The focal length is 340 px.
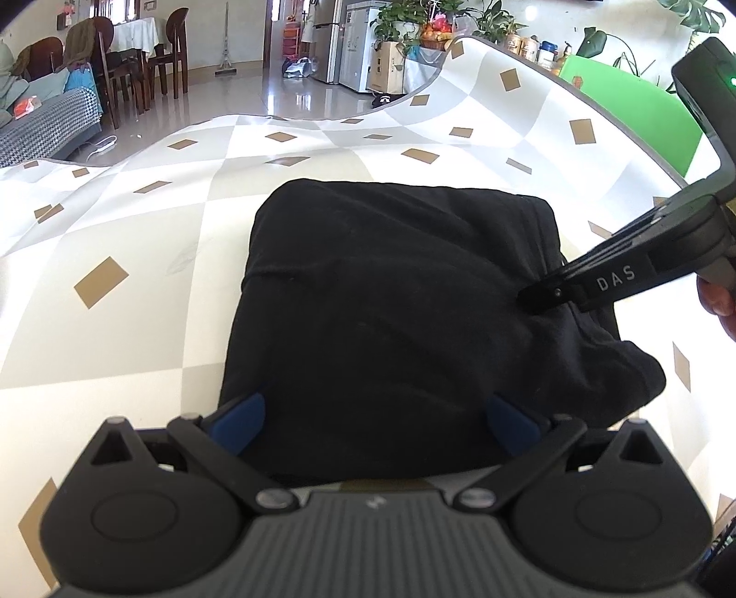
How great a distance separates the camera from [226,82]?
2.620 metres

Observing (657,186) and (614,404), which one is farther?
(657,186)

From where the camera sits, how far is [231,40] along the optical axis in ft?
10.069

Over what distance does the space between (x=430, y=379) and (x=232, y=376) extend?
0.308 ft

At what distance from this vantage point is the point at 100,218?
26.4 centimetres

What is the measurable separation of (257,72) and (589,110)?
4.119 metres

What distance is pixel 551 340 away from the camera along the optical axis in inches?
6.96

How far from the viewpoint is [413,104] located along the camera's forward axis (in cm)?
70.3

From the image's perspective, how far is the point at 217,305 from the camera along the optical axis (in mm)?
204

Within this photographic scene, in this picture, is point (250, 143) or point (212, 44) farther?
point (212, 44)

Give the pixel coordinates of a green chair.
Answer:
(644, 106)

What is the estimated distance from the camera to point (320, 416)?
0.144 meters

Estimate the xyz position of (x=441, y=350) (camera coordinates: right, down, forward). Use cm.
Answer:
(3.2, 1.6, 16.3)

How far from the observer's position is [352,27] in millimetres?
1893

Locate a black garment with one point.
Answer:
(391, 299)

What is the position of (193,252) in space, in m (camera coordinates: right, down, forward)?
(-0.143, -0.051, 0.239)

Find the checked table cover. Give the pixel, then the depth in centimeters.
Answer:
(137, 275), 21.4 centimeters

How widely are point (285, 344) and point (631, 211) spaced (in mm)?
519

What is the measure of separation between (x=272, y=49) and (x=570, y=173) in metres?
4.852

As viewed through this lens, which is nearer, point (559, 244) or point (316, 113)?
point (559, 244)
